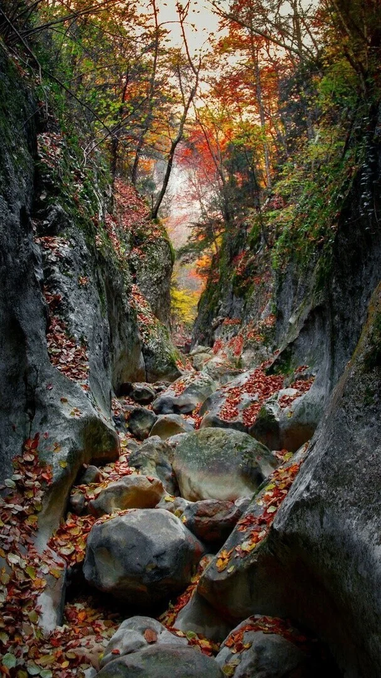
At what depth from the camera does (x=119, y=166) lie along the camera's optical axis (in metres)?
20.5

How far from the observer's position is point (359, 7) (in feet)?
19.8

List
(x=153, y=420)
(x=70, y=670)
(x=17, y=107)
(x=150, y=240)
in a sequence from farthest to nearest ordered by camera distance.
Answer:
1. (x=150, y=240)
2. (x=153, y=420)
3. (x=17, y=107)
4. (x=70, y=670)

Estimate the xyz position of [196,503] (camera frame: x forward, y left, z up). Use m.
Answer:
(5.82, -0.08, -2.26)

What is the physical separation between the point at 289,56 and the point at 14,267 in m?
13.3

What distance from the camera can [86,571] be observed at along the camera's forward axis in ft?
16.3

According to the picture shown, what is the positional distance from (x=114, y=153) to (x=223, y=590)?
50.9 ft

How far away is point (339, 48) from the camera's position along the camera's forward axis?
7.38m

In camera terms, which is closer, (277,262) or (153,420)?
(153,420)

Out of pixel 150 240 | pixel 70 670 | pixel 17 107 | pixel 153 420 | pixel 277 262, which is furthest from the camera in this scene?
pixel 150 240

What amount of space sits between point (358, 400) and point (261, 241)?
17532mm

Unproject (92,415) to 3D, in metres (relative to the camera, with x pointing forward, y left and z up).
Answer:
(7.06, 1.64, -1.28)

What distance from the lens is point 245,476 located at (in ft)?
21.8

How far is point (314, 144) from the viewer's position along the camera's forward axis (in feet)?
36.0

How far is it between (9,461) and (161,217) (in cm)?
2393

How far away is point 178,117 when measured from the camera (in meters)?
19.3

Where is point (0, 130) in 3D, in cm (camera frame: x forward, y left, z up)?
(662, 298, 328)

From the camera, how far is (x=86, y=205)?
11.0m

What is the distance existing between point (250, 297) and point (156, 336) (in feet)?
19.8

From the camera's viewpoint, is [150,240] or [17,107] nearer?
[17,107]

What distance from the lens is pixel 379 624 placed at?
2.52 m

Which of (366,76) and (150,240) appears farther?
(150,240)

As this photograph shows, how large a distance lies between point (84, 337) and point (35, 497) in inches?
137
